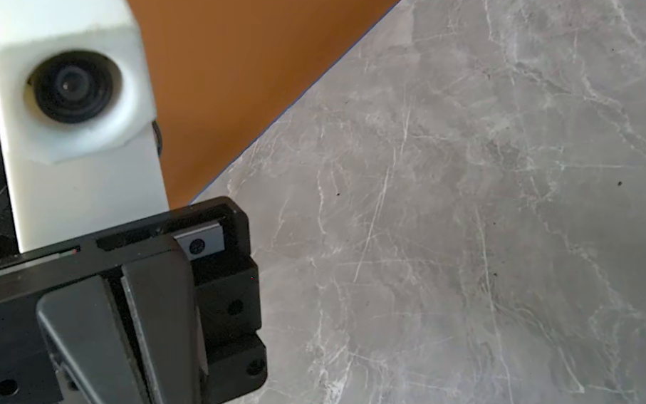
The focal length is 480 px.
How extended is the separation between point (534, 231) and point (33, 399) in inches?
13.72

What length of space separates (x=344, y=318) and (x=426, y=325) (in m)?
0.066

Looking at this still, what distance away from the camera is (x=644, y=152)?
15.46 inches

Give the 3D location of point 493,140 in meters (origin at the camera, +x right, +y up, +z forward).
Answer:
(0.134, 0.047, 0.457)

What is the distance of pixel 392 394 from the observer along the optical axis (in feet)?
1.172

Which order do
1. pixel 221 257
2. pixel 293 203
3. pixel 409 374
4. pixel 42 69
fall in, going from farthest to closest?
pixel 293 203 → pixel 409 374 → pixel 221 257 → pixel 42 69

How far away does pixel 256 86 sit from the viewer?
66.3cm

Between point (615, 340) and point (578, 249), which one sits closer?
point (615, 340)

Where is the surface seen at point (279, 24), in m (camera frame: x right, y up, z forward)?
(-0.063, 0.216, 0.648)

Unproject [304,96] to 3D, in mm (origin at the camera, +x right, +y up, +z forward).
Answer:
(-31, 126, 641)

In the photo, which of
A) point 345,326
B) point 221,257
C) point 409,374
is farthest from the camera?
point 345,326

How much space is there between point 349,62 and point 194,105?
20.2 cm

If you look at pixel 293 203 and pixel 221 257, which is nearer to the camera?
pixel 221 257

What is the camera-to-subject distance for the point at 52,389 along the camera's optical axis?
14.0 centimetres

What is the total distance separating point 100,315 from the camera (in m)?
0.118

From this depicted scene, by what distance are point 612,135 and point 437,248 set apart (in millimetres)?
137

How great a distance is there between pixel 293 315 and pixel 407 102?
24.0cm

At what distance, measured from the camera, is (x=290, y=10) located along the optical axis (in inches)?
25.61

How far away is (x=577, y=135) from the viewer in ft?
1.389

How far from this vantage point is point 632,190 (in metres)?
0.380

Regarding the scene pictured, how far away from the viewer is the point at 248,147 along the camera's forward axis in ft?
2.273

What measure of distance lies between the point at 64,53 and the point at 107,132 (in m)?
0.020

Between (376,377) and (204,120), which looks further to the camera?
(204,120)
